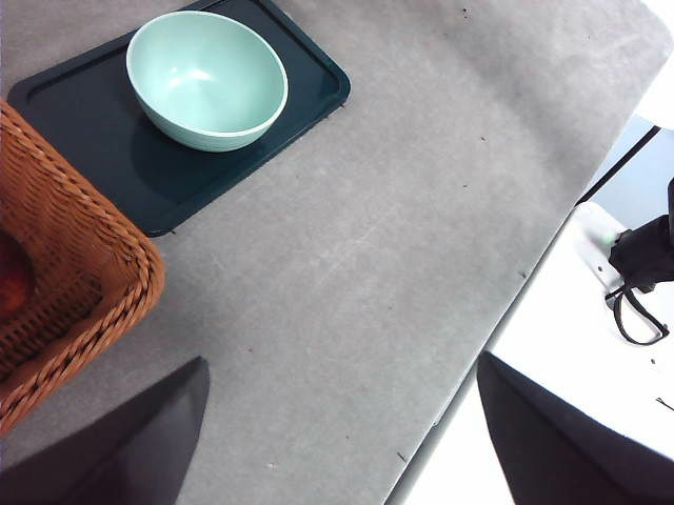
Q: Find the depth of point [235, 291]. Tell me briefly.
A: From where the picture was taken, point [235, 291] is about 0.37 meters away.
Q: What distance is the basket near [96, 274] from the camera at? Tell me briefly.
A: The distance between the lens and the basket near [96, 274] is 0.32 meters.
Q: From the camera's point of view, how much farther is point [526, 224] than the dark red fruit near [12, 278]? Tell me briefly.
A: Measured from the camera, point [526, 224] sits behind the dark red fruit near [12, 278] by 0.23 meters.
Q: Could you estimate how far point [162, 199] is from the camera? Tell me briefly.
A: The depth of point [162, 199] is 0.38 meters.
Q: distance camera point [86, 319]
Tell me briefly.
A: In camera coordinates, point [86, 319] has a depth of 0.31 meters.
